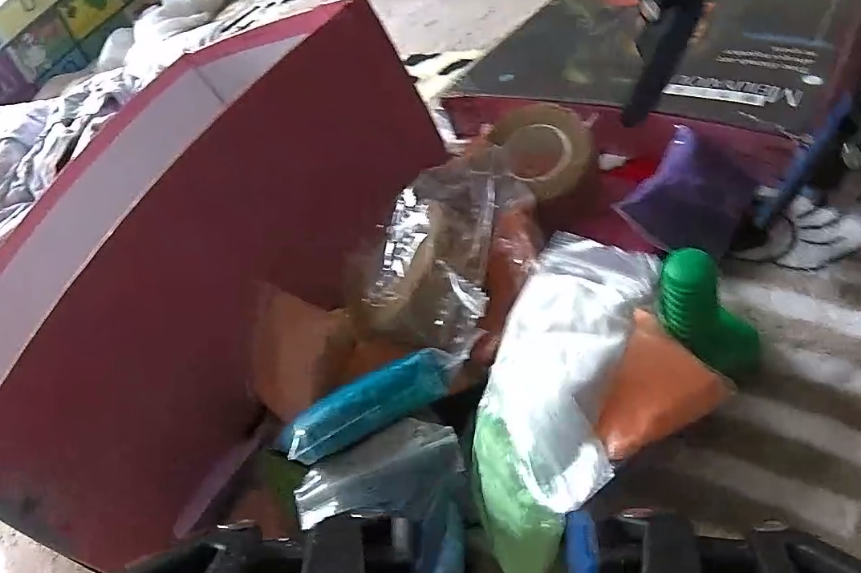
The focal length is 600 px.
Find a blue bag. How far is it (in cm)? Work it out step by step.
Position in the image: (370, 409)
Opposite edges: (354, 379), (380, 430)
Size in the image = sqrt((380 - 354)**2 + (430 - 379)**2) = 57 px
True size ~ 1.6 cm
Depth = focal length * true size / size in the image = 600 * 1.6 / 57 = 16.8 cm
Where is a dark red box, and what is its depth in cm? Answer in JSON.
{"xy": [202, 255], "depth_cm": 21.3}
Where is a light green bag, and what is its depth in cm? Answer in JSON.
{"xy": [515, 513], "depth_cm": 14.1}
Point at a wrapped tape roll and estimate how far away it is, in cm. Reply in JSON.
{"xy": [420, 272], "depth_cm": 18.7}
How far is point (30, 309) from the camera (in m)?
0.301
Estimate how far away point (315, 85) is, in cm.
24.0
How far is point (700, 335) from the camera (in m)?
0.177
